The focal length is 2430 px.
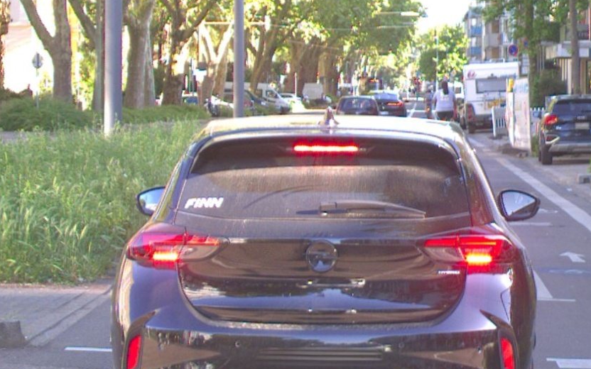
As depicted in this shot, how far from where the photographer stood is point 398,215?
9.04 metres

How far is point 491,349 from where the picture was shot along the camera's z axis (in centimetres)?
897

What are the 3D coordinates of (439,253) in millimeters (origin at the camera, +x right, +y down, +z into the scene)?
(532, 254, 8994)

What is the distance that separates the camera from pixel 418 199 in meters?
9.14

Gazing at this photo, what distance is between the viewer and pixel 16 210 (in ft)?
64.0

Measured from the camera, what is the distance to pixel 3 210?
19975 mm

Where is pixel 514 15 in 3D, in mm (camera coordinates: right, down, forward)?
(7181, -5481, 79413)

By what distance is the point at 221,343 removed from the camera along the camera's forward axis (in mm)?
9073

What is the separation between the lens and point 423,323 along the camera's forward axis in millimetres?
8991

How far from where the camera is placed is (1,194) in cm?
2148

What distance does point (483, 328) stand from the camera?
8931mm

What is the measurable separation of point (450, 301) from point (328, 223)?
1.76 feet

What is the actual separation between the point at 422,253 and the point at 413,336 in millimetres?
317

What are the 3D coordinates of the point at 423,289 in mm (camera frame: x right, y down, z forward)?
(465, 377, 8854)
